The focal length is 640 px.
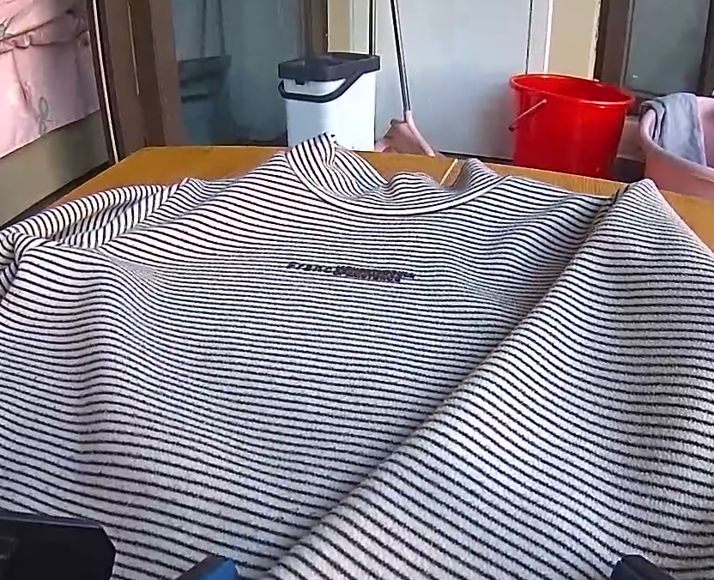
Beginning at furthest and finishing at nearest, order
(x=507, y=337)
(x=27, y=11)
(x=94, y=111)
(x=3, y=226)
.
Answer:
(x=94, y=111) > (x=3, y=226) > (x=27, y=11) > (x=507, y=337)

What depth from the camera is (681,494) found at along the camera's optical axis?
15.8cm

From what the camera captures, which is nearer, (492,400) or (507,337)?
(492,400)

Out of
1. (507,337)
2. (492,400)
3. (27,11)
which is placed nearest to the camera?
(492,400)

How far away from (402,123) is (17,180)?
1117mm

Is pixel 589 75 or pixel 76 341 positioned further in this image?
pixel 589 75

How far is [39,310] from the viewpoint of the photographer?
26.1cm

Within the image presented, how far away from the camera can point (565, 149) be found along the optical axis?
5.253ft

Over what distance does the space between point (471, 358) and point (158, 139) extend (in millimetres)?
1252

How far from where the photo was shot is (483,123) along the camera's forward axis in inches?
77.02

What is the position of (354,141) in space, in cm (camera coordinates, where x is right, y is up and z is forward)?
(-1.1, 39.1, 164.0)

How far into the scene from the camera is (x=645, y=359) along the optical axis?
0.200 metres

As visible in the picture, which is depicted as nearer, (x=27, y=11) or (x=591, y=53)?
(x=27, y=11)

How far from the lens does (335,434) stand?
0.634 ft

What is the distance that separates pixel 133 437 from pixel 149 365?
4.0 centimetres

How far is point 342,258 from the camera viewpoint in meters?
0.288

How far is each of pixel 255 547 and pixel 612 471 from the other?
0.346 ft

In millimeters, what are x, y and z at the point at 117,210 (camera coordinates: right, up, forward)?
(-125, 45, 318)

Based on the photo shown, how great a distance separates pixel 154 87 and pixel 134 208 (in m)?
1.071

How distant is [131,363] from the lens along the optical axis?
9.09 inches

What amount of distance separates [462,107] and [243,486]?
1.921 meters

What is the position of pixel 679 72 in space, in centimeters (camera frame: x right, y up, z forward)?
(94.6, 71.1, 169.9)

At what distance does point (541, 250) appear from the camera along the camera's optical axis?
280 millimetres
